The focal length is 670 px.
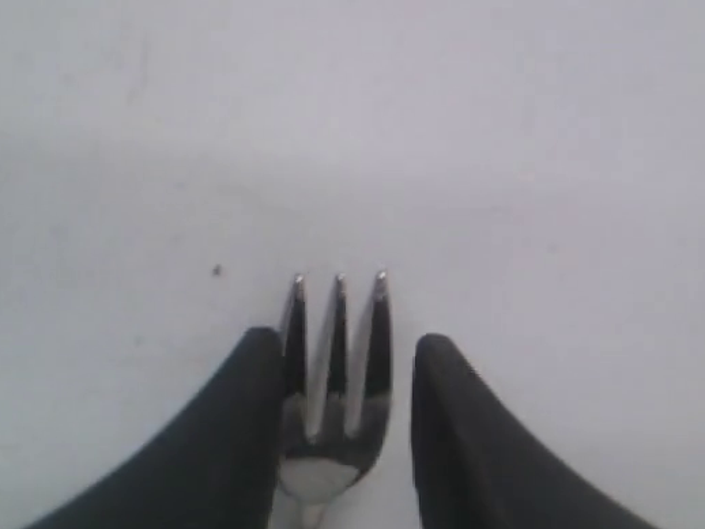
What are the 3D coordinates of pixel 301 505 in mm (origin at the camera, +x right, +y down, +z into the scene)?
(-11, 52, 149)

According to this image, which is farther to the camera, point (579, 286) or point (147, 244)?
point (579, 286)

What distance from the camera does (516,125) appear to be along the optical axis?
13.2cm

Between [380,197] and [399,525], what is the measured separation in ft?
0.296

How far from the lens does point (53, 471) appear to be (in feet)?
0.452

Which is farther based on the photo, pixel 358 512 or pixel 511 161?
pixel 358 512

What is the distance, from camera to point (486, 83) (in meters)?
0.126

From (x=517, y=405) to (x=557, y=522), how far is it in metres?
0.096

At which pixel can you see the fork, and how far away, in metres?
(331, 412), 0.135 metres

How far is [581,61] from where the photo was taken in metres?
0.129

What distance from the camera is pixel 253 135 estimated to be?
118 millimetres

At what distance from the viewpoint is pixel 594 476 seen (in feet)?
0.622

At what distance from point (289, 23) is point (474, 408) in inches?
2.71

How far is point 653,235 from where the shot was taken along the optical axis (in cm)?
15.6

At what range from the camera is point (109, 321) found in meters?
0.127

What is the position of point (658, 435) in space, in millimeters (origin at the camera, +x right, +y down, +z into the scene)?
(85, 48, 190)

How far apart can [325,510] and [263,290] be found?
59 millimetres
